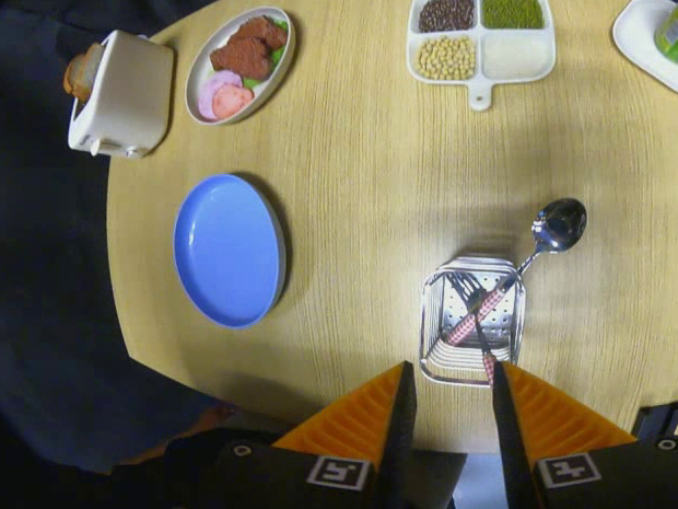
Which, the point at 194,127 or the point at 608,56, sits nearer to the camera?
the point at 608,56

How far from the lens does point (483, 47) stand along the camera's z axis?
0.277 metres

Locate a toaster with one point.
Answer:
[120,92]

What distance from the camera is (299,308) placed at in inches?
16.68

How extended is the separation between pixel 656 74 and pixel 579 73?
0.276 ft

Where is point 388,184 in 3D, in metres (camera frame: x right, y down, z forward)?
(0.048, -0.080, 0.350)

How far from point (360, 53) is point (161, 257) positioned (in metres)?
0.466

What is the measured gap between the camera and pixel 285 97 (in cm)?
40.7

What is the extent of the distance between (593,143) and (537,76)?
0.093 metres

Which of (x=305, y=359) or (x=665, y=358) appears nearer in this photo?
(x=665, y=358)

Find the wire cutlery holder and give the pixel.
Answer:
(470, 320)

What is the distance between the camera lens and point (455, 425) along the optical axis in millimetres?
350

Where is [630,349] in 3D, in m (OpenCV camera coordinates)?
(0.267, 0.117, 0.250)

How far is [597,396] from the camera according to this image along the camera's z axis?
269 millimetres

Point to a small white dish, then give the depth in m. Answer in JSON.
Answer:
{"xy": [644, 46], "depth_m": 0.199}

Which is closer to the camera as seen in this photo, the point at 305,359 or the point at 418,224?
the point at 418,224

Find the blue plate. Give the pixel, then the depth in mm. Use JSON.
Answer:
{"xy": [230, 251], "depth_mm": 459}

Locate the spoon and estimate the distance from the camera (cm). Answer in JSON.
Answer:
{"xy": [549, 238], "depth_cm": 20.9}

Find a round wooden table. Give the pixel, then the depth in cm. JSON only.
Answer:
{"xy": [675, 254], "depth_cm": 22.0}

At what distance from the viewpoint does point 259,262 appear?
1.420 ft

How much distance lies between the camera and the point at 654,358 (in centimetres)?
23.7

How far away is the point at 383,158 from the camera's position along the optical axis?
350 mm

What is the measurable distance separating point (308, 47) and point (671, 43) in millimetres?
419
